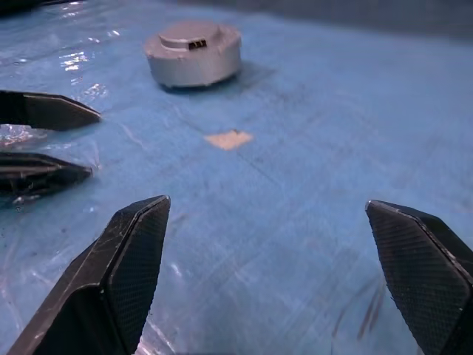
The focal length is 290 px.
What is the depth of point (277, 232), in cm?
15.0
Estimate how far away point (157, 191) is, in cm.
18.1
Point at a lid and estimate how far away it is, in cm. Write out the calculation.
Position in the image: (190, 33)
Edges: (146, 56), (239, 52)
Span in pixels = √((239 − 146)² + (56 − 52)²) = 93 px
Real span ≈ 8.8 cm
Depth = focal length × real span ÷ span in pixels = 290 × 8.8 ÷ 93 = 27.4 cm
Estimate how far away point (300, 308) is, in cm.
12.0
